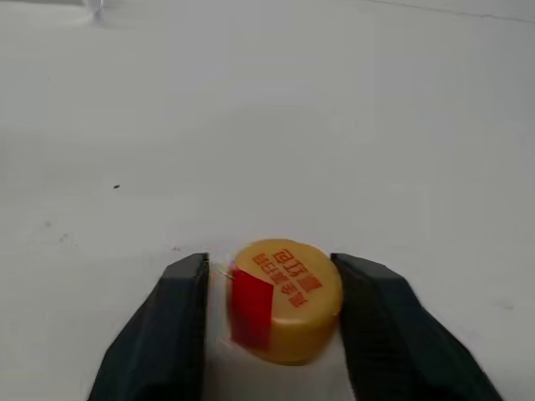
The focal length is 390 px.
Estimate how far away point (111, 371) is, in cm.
6.3
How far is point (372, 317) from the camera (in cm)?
7.6
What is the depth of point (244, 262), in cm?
9.0
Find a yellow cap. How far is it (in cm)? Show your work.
Pixel: (285, 292)
Opposite edges: (278, 361), (291, 240)
Span in pixels = √((291 - 278)² + (361 - 240)²) = 122 px
Actual span ≈ 2.9 cm
Depth = focal length × actual span / span in pixels = 390 × 2.9 / 122 = 9.3 cm
